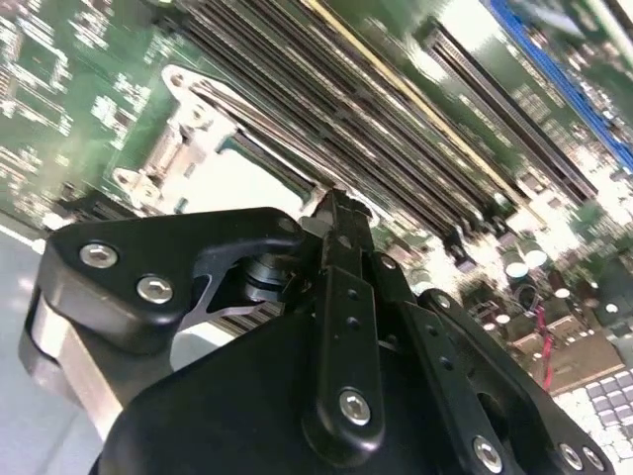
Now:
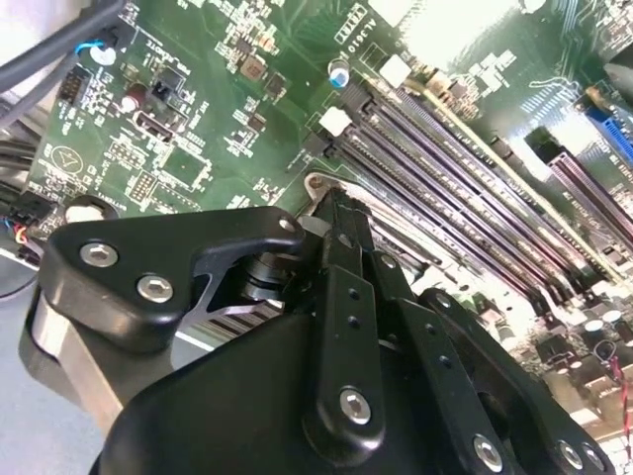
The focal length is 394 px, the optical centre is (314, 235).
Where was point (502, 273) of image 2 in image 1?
[407, 202]
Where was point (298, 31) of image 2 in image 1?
out of view
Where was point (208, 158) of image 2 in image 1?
[59, 49]
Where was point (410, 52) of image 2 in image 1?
out of view
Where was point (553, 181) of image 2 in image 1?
[447, 81]
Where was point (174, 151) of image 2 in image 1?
[23, 40]
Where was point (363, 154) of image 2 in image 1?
[220, 42]
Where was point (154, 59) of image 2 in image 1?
out of view
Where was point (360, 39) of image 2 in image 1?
out of view
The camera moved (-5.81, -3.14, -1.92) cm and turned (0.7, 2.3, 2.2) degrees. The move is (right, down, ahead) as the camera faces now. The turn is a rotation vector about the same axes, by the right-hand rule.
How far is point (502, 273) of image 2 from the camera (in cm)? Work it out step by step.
Same point in image 1: (407, 202)
Lens distortion: small
Corrected for the turn = (407, 202) rotated by (-0.7, -2.3, -2.2) degrees = (389, 204)
Shift in x = 389 - 502 = -113 px
Pixels from centre = 389 - 314 = 75 px
Depth = (focal length · move right - pixels from centre · move ahead) / shift = (394 · (-5.81) - 75 · (-1.92)) / (-113) = (-2289.14 - (-144)) / (-113) = -2145.14 / (-113) = 19.0 cm
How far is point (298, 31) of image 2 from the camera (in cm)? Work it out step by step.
Same point in image 1: out of view, so can't triangulate
Depth ≈ 12.8 cm
